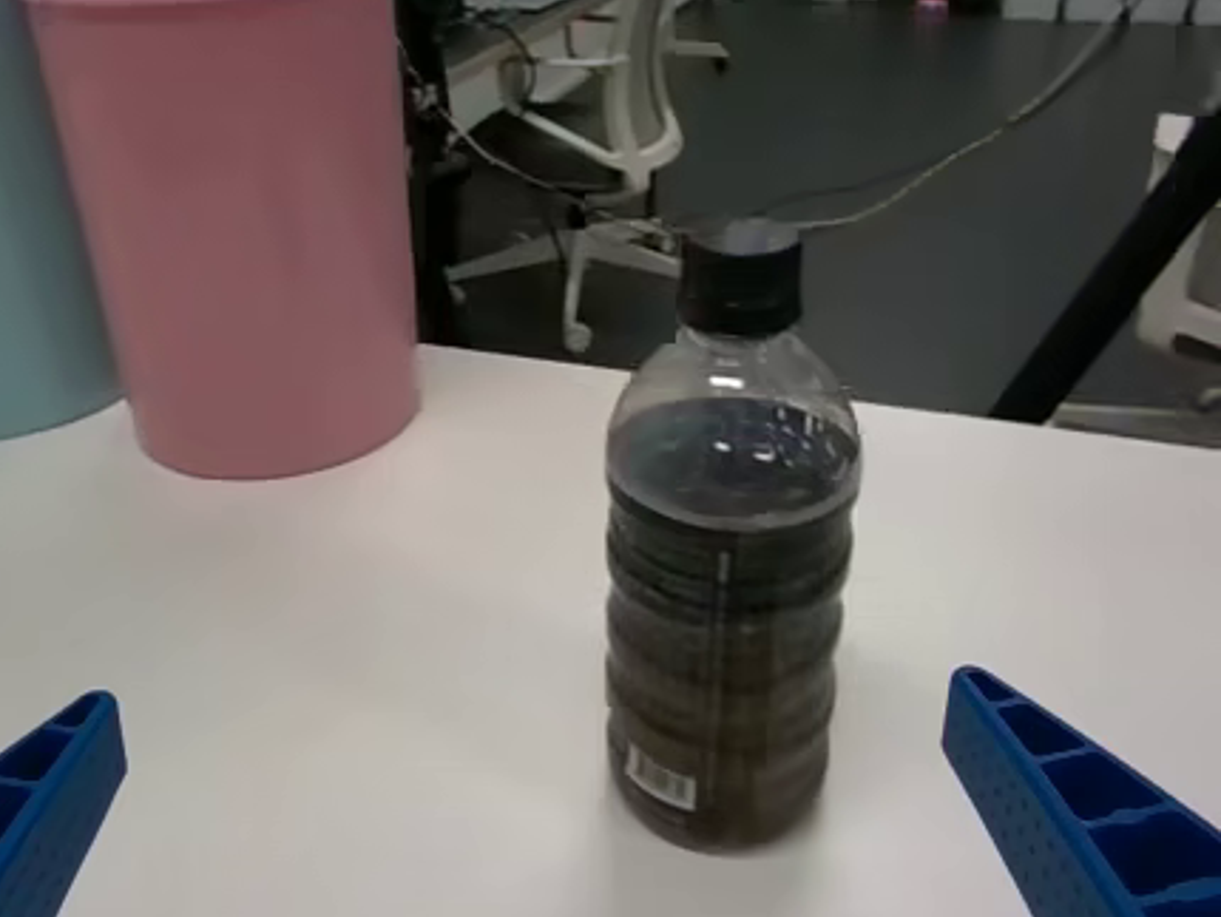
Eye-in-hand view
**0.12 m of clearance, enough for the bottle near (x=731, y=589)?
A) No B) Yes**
B

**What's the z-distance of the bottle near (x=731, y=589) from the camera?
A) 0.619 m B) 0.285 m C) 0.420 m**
B

